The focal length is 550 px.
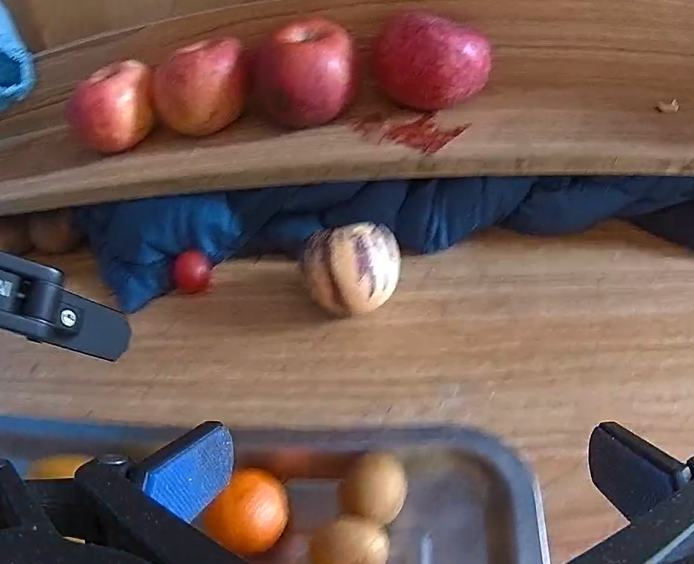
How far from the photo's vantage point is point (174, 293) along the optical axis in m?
0.335

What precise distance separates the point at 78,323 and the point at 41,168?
9.79 inches

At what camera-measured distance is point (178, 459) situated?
104 mm

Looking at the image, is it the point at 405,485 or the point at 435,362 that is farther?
the point at 435,362

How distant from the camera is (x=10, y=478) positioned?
7.8 cm

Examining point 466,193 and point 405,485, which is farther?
point 466,193

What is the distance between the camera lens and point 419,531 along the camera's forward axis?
0.665 feet

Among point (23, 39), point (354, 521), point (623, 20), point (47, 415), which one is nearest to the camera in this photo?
point (354, 521)

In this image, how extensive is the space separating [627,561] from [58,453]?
0.883ft

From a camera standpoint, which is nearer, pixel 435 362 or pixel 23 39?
pixel 435 362

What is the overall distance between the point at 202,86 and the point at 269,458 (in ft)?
0.696

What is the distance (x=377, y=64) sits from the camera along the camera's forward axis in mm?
309

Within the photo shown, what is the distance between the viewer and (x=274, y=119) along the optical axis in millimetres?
316

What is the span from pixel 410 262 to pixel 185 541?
267mm

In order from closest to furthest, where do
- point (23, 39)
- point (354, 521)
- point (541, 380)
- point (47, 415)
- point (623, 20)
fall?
1. point (354, 521)
2. point (541, 380)
3. point (47, 415)
4. point (623, 20)
5. point (23, 39)

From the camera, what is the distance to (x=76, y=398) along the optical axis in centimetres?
28.2

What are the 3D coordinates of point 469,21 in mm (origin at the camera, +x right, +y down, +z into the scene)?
(75, -168, 323)

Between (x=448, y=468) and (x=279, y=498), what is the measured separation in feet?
0.228

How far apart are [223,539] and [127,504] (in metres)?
0.138

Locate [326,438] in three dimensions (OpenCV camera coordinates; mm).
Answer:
(-9, 65, 228)

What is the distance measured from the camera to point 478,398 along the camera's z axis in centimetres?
24.6

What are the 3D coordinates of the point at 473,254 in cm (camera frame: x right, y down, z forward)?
(7.4, -1.6, 32.1)

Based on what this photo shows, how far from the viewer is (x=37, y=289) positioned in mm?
141
